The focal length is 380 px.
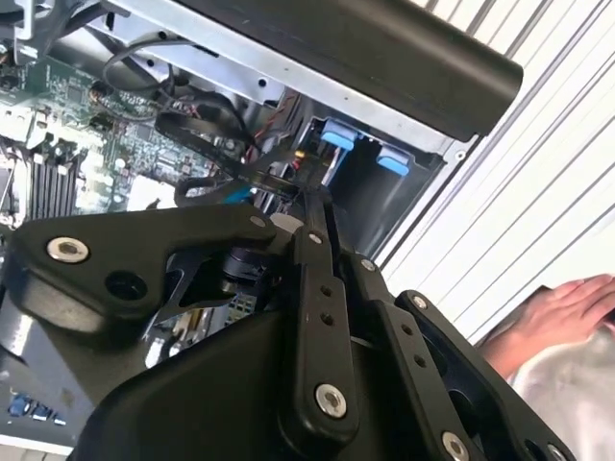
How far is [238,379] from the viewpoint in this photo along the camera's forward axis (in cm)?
6.9

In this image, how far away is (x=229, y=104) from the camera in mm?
321

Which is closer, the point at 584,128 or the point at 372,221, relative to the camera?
the point at 372,221

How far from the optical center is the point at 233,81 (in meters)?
0.232

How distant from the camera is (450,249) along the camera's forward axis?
16.74 inches

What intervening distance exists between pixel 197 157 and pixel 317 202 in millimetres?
225

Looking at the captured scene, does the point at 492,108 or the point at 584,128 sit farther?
the point at 584,128

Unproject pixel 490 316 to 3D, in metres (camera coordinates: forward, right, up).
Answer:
(0.490, 0.239, -0.114)

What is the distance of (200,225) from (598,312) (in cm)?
68.6

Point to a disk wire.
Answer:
(261, 173)

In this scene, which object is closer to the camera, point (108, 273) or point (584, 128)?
point (108, 273)

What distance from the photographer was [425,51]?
156 mm

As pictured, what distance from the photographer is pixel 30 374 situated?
68 millimetres

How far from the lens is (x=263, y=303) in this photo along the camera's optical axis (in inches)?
4.38

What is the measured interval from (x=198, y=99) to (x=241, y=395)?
28.8cm

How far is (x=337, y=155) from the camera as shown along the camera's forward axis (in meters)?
0.212

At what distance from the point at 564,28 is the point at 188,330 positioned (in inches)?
17.98

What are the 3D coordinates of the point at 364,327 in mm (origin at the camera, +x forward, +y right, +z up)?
(103, 16, -27)
